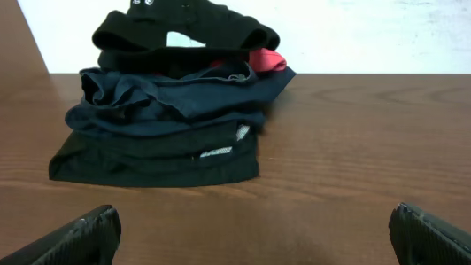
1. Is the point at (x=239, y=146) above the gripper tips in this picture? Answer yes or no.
yes
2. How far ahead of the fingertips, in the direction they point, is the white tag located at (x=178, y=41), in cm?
approximately 28.2 cm
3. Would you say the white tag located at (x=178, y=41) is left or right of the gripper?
left
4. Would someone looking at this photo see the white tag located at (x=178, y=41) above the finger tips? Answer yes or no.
yes
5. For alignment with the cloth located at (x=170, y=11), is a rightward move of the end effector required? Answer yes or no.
no
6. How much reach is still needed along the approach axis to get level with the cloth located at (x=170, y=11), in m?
approximately 0.362 m
